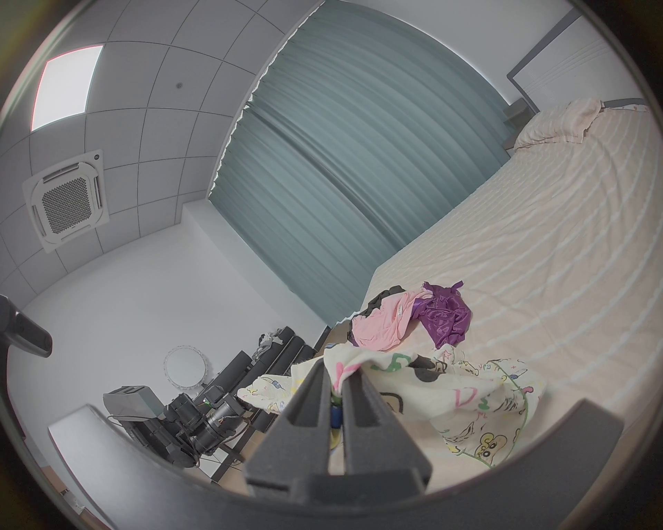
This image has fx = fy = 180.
As the crow flies, the surface at (241,287) to the surface at (172,277) is ninety-seven centimetres.
The scene depth at the surface at (466,302) is forty-six centimetres.
Between the surface at (170,287) and the surface at (179,218), the nearer to the camera turns out to be the surface at (170,287).
The scene depth at the surface at (364,162) is one hundred fifty-one centimetres.
